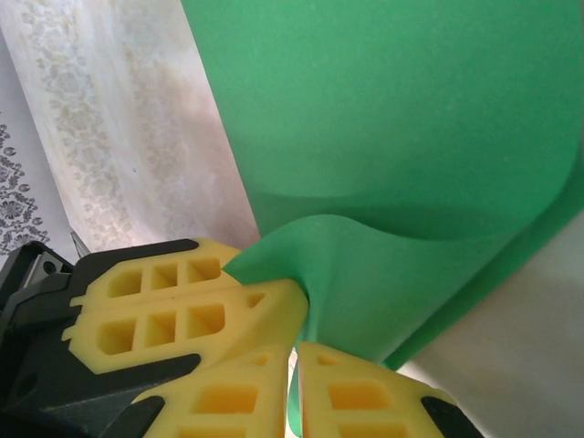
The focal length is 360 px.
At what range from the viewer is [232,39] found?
0.103 meters

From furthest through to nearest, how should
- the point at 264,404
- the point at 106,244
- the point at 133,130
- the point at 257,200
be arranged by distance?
1. the point at 106,244
2. the point at 133,130
3. the point at 257,200
4. the point at 264,404

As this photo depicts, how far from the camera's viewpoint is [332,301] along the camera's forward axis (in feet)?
0.300

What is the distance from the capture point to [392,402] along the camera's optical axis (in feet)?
0.204

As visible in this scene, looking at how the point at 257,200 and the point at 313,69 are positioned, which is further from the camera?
the point at 257,200

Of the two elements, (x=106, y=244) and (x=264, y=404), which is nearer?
(x=264, y=404)

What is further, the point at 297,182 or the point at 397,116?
the point at 297,182

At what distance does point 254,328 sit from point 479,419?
56mm

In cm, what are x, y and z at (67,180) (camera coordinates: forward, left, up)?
(43.6, 27.5, 5.2)

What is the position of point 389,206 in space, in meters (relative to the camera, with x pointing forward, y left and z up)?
(0.077, -0.021, 0.003)

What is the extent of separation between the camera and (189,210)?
0.171 meters

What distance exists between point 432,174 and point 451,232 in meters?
0.011

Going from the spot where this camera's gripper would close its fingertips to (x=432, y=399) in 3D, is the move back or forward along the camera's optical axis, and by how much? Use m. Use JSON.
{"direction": "back", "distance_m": 0.031}

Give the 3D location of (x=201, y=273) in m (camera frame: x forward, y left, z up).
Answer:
(0.114, 0.029, -0.016)

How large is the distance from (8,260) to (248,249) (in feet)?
0.316

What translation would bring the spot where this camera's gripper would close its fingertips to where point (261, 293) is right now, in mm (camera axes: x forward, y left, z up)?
(7, 9, 16)

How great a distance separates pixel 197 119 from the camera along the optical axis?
13.6 centimetres

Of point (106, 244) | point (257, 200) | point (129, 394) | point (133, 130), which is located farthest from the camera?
point (106, 244)

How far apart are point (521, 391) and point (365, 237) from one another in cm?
4.3

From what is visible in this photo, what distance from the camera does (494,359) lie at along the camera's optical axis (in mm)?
72

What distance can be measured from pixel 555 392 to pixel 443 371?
0.91 inches

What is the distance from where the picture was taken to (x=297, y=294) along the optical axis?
3.98 inches

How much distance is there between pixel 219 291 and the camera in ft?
0.336

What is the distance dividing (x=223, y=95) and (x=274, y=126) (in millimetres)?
26

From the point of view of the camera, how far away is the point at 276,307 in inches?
3.81

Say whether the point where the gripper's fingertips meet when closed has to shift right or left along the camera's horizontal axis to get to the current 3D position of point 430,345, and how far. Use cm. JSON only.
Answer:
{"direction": "right", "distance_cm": 3.2}

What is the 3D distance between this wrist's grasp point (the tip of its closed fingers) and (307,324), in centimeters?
1.3
